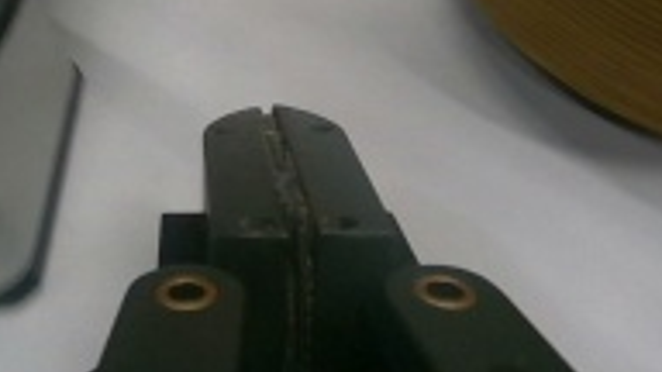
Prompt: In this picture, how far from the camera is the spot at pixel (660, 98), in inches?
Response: 5.4

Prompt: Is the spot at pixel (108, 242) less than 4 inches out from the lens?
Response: No

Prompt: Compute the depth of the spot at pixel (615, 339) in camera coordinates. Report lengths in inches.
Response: 5.2

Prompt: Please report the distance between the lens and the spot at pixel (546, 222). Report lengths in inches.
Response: 5.6

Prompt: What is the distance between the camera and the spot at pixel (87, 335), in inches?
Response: 4.8

